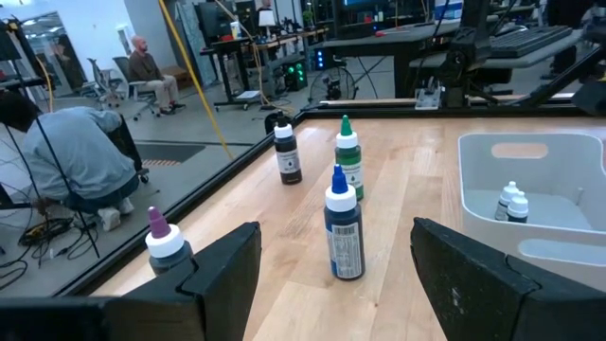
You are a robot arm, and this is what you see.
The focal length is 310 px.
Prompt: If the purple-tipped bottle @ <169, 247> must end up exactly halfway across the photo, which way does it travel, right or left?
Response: right

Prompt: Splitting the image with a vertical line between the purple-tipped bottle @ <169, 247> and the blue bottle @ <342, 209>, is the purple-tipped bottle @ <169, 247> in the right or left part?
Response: left

